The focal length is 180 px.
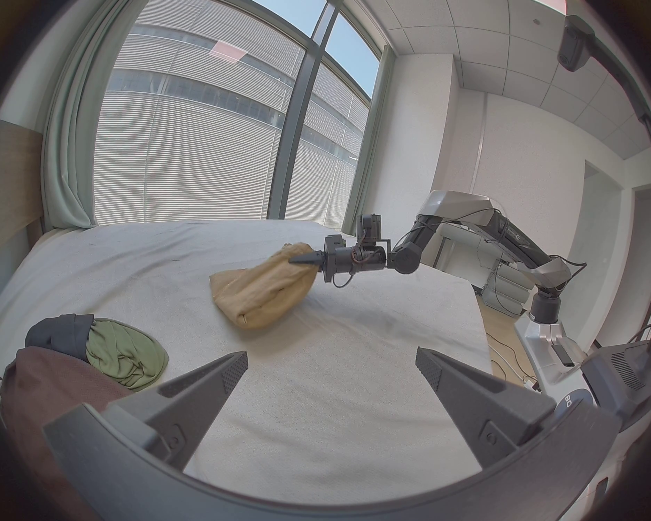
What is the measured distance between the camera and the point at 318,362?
10.95 inches

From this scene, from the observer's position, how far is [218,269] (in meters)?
0.47

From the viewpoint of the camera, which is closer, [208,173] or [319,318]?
[319,318]

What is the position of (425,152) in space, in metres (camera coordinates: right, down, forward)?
(1.108, -1.212, 1.668)

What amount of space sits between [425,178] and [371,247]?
1892 millimetres

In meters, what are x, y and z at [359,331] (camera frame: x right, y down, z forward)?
(0.074, 0.156, 0.378)

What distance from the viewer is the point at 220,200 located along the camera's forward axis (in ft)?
3.83

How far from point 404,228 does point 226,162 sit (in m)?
1.85

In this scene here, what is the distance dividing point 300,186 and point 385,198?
3.352ft

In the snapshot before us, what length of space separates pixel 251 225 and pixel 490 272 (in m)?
2.91

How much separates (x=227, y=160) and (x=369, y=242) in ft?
4.12

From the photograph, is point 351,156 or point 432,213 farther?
point 351,156

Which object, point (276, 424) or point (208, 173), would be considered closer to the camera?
point (276, 424)

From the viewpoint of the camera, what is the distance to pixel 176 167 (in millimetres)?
839

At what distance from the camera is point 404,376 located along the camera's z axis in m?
0.28

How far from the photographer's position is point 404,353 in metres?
0.33

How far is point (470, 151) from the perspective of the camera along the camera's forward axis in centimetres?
186.9

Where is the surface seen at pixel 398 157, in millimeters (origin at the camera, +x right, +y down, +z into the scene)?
(841, -1193, 1833)

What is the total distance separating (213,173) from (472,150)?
309.5cm

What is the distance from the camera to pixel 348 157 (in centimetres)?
194.9

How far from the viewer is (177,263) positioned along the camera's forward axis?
43.9 cm

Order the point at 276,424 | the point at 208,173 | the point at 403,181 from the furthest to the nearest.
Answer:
the point at 403,181
the point at 208,173
the point at 276,424

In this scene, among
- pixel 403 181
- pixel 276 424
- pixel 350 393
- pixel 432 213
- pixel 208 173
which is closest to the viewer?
pixel 276 424
